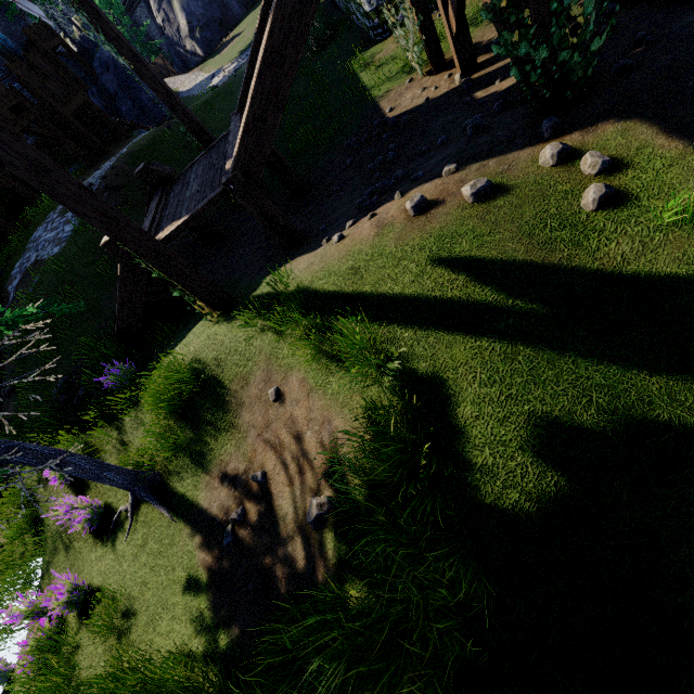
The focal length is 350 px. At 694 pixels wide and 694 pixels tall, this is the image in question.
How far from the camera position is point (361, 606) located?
9.59 ft

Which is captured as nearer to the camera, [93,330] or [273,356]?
[273,356]

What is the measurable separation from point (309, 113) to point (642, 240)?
1262cm

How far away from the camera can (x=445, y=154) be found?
5688mm

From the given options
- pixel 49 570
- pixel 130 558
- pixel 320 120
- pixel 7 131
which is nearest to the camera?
pixel 7 131

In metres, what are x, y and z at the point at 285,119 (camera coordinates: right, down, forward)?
(-2.49, -9.24, 14.11)

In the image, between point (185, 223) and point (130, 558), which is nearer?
point (130, 558)

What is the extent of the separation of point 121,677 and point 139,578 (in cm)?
144

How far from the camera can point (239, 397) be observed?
5.41 metres

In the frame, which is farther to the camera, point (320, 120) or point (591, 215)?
point (320, 120)

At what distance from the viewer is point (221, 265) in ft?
29.7

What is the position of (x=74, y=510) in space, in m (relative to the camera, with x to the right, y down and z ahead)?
(-4.95, 2.96, 6.30)

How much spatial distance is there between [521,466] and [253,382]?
3766 mm

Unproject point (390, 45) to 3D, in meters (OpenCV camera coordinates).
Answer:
(1.51, -10.36, 11.91)

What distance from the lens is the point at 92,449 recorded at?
24.0ft

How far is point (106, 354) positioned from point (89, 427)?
1.78 m

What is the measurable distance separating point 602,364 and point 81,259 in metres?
13.3

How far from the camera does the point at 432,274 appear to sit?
4.10 m

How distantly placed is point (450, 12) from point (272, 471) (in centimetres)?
941

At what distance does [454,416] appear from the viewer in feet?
11.0

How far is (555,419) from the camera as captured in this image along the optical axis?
3.02m

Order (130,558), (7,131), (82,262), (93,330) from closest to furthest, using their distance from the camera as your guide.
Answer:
(7,131) < (130,558) < (93,330) < (82,262)

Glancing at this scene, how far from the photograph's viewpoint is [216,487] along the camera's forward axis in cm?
527
